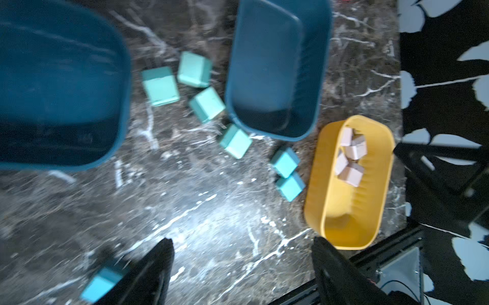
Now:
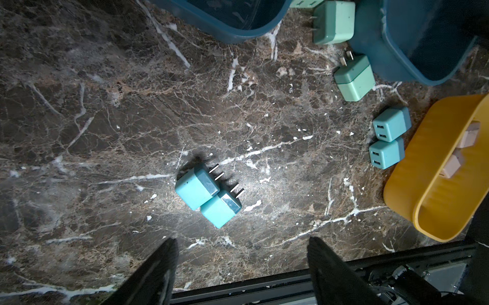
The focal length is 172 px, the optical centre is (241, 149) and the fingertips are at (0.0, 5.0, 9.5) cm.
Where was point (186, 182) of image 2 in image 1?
[90, 282]
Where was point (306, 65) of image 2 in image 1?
[188, 142]
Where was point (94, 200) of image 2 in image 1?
out of view
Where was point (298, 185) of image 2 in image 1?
[217, 240]
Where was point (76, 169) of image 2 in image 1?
out of view
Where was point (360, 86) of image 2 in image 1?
[237, 147]
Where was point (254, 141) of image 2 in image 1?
[158, 219]
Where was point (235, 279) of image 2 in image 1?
out of view
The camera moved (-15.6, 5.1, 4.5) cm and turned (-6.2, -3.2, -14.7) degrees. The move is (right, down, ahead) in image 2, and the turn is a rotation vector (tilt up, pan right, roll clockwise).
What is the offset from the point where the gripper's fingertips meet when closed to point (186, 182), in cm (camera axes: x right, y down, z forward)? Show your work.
Same point in image 1: (90, 282)
Lens distortion: small
Without the rotation = (90, 282) rotated by (6.2, 3.2, 14.7) degrees = (91, 214)
Disparity in x = 91 − 186 = -95 px
Pixels from centre = 91 − 241 = -150 px
Depth = (focal length × move right − pixels from centre × move ahead) ÷ disparity = (172 × (-15.6) − (-150) × 4.5) ÷ (-95) = (-2683.2 − (-675)) ÷ (-95) = -2008.2 ÷ (-95) = 21.1 cm
Right of the camera ≈ -6.7 cm
Down from the camera ≈ 3.8 cm
From the fingertips = (right, down, depth) − fingertips = (-6.7, 3.8, 21.1) − (0.0, 5.0, 9.5) = (-6.7, -1.2, 11.6) cm
Would closing now pinch that exact spot? no
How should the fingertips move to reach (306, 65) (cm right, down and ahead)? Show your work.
Same point in image 1: (188, 142)
Lens distortion: small
Without the rotation = (188, 142) rotated by (6.2, 3.2, 14.7) degrees = (203, 112)
Disparity in x = 203 − 306 = -103 px
Pixels from centre = 203 − 241 = -38 px
Depth = (focal length × move right − pixels from centre × move ahead) ÷ disparity = (172 × (-15.6) − (-38) × 4.5) ÷ (-103) = (-2683.2 − (-171)) ÷ (-103) = -2512.2 ÷ (-103) = 24.4 cm
Right of the camera ≈ 9.3 cm
Down from the camera ≈ -11.1 cm
From the fingertips = (right, down, depth) − fingertips = (9.3, -11.1, 24.4) − (0.0, 5.0, 9.5) = (9.3, -16.1, 14.9) cm
Would closing now pinch that exact spot? no
